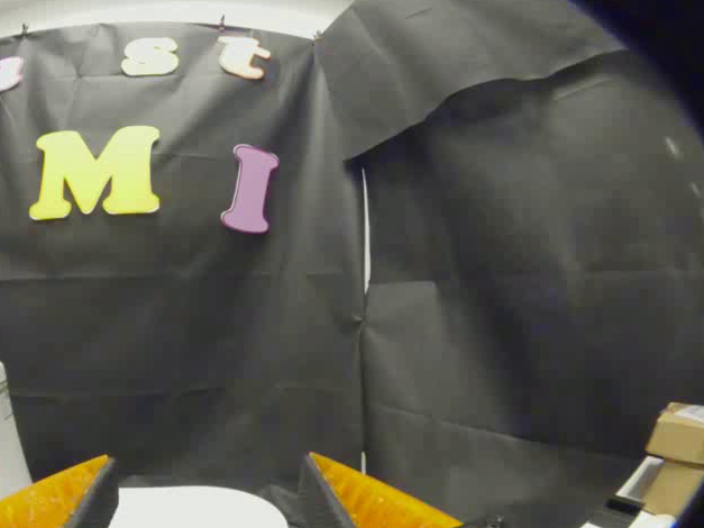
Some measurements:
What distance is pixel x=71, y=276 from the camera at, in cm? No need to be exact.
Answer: It's about 79 centimetres away.
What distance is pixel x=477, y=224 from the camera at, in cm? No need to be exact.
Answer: It's about 81 centimetres away.
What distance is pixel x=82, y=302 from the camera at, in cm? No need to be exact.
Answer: It's about 81 centimetres away.
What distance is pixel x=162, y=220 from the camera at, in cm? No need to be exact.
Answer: It's about 95 centimetres away.
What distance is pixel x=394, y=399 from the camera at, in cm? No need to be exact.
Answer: It's about 93 centimetres away.
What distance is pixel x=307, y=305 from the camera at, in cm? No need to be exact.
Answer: It's about 112 centimetres away.
